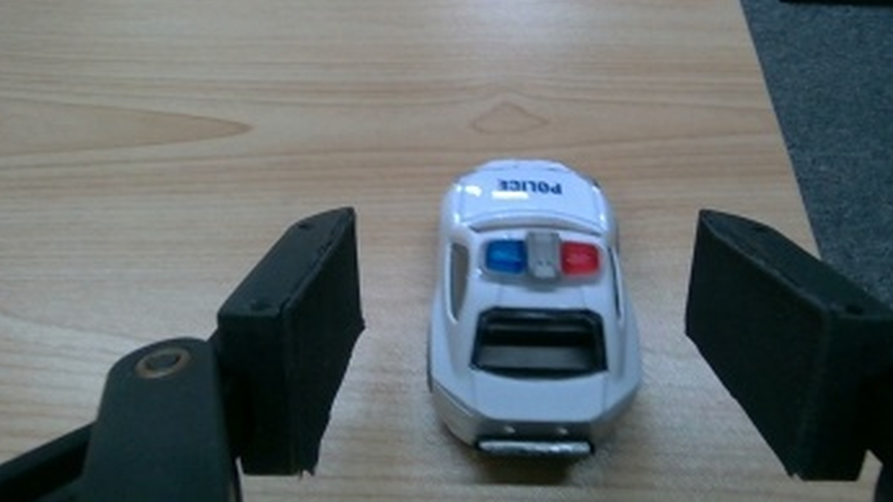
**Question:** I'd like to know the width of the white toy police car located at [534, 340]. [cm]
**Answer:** 3.7

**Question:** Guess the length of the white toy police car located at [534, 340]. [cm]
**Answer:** 6.3

